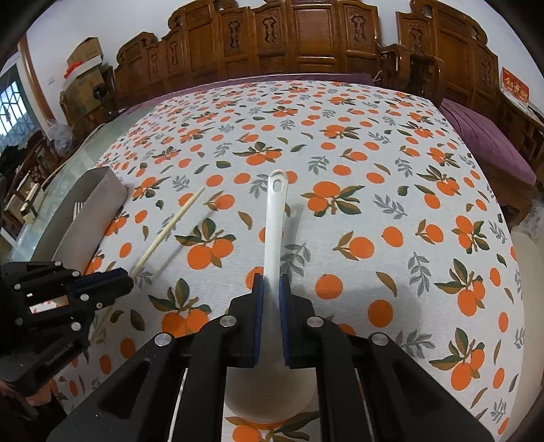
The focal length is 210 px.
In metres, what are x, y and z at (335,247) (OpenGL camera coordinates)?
(0.054, -0.014, -0.167)

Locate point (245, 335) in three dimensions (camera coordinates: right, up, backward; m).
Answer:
(-0.010, -0.041, -0.073)

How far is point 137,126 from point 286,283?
0.630m

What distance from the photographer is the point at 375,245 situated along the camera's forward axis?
16.2 cm

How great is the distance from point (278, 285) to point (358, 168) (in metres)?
0.171

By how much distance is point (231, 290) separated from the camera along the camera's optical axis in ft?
0.520

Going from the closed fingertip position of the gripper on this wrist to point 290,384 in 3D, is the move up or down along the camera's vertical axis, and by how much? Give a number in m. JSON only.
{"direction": "down", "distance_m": 0.048}

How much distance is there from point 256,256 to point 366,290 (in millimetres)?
93

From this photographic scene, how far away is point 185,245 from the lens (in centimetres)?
19.0

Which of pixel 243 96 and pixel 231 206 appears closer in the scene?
pixel 231 206

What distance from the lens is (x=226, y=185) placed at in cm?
23.1

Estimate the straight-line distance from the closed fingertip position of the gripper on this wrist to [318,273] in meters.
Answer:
0.044

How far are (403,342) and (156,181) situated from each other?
0.339 meters

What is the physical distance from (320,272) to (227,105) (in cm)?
41.1

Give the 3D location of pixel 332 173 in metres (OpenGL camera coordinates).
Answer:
(0.068, 0.062, -0.218)

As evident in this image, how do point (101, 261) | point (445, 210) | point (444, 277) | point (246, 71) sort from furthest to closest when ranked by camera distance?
point (246, 71) > point (101, 261) > point (445, 210) > point (444, 277)

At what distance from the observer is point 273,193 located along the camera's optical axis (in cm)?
15.2

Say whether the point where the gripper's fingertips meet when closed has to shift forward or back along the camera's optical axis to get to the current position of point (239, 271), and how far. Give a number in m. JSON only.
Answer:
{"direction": "forward", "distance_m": 0.038}

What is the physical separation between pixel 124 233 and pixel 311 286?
8.98 inches

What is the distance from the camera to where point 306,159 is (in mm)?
239

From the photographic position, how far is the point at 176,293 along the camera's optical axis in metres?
0.162

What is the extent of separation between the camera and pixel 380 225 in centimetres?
17.2

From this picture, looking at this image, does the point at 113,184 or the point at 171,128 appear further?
the point at 171,128

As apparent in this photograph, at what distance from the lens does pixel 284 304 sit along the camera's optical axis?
92 mm

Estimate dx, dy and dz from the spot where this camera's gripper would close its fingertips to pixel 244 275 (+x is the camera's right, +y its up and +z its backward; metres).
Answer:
(-0.022, -0.001, -0.035)

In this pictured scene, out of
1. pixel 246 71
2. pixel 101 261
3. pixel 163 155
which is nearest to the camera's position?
pixel 101 261
